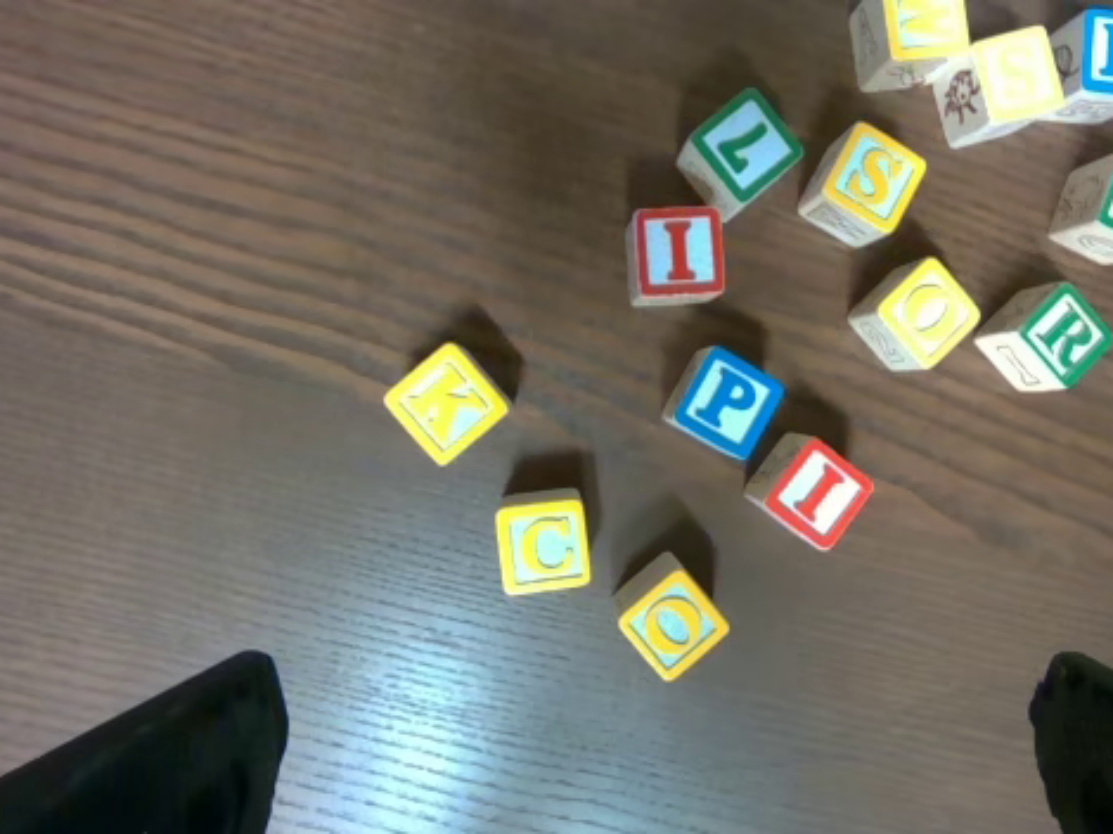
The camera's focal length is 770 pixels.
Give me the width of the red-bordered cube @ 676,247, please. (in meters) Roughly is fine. 0.03 meters
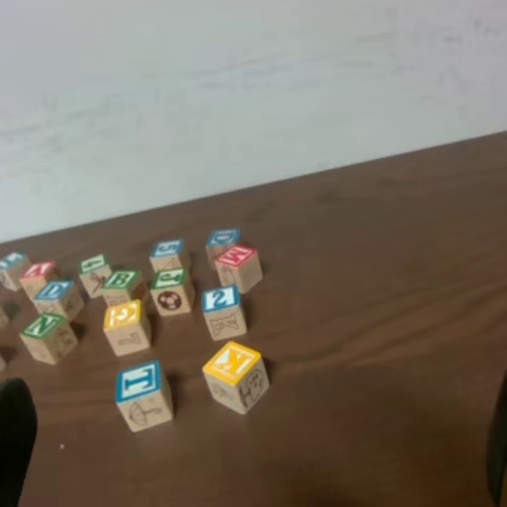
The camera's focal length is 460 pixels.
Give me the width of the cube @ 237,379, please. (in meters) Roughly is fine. 0.04 meters
